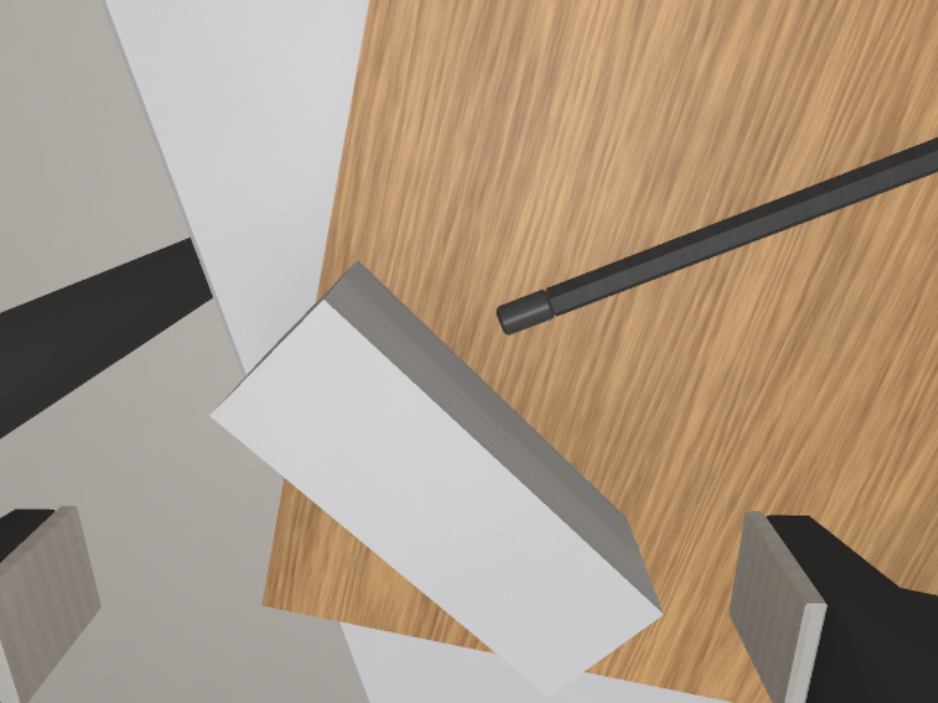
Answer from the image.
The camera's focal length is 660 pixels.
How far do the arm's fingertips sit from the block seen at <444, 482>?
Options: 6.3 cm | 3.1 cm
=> 6.3 cm
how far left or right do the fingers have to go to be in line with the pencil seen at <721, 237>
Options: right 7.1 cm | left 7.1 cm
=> right 7.1 cm
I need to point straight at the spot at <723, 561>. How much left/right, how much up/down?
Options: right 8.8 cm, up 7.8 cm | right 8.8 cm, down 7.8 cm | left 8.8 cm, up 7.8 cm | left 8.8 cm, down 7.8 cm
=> right 8.8 cm, down 7.8 cm
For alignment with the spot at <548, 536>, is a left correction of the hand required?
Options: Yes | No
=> No
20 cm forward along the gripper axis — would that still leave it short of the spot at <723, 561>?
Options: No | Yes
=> No
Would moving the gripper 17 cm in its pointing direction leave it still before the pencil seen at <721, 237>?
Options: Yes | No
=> No
